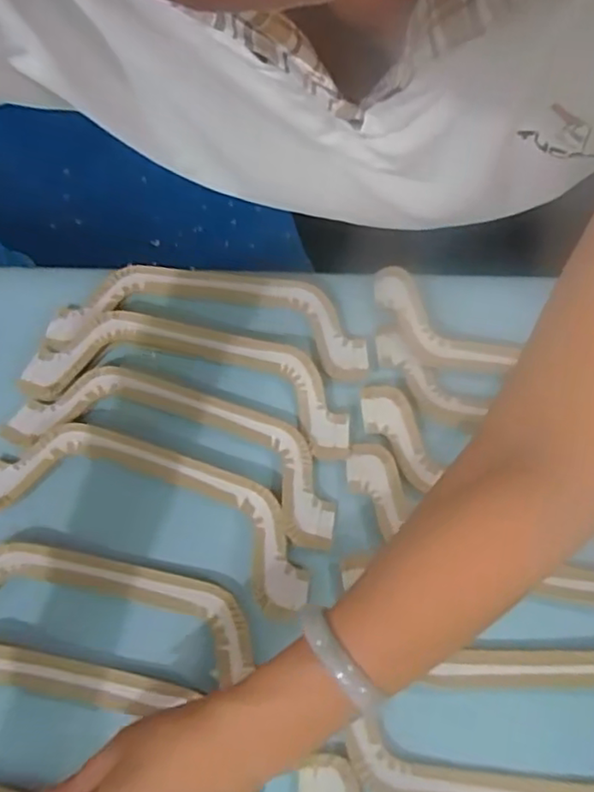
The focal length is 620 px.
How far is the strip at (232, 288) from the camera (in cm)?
53.7
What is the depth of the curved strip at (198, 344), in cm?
50.6
